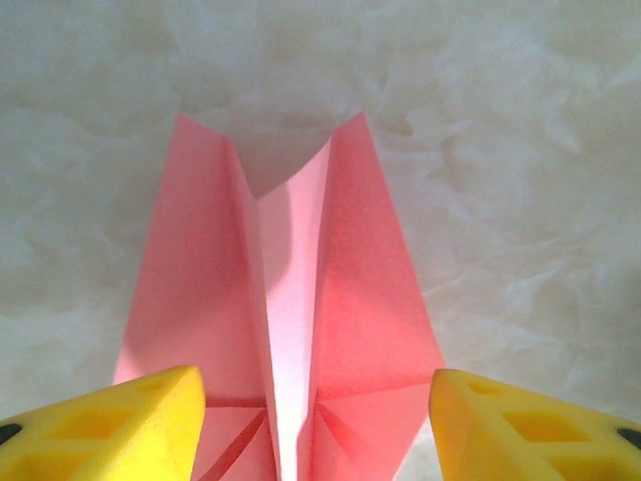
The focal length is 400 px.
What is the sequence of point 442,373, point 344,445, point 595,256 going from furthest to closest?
point 595,256, point 344,445, point 442,373

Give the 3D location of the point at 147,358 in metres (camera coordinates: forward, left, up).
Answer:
(0.148, 0.063, -0.043)

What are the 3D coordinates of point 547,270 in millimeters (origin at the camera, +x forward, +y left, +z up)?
(159, -95, -11)

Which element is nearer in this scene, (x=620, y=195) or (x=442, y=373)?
(x=442, y=373)

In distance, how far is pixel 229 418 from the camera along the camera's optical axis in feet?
0.48

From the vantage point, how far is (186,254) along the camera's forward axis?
0.15 meters

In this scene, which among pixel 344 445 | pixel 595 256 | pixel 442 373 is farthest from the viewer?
pixel 595 256

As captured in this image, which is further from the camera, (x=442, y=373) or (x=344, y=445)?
(x=344, y=445)

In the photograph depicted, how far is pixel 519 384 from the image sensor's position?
0.16 meters

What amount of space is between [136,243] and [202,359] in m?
0.05

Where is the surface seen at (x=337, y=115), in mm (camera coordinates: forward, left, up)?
(149, -9, 48)

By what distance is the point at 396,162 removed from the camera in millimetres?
152

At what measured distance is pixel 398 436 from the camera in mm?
144

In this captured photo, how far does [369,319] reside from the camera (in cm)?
15.3

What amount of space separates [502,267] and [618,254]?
0.166 feet

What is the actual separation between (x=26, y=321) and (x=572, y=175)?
0.22 meters

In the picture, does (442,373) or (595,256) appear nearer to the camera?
(442,373)

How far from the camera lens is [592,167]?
15.8 centimetres

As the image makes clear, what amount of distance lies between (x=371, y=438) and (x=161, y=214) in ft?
0.37

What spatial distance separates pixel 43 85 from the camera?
5.53 inches

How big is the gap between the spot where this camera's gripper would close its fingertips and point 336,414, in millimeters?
61

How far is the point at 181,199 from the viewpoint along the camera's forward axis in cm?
14.6

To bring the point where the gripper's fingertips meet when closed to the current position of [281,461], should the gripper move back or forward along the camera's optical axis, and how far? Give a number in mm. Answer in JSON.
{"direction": "forward", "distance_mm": 38}

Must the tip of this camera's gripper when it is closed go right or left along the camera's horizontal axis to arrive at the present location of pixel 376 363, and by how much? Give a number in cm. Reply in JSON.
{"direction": "right", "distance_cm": 2.3}

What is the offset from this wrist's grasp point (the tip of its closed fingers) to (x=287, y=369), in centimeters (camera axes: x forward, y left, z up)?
(3.7, 0.9, -0.7)

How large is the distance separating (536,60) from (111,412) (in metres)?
0.18

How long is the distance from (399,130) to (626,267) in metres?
0.11
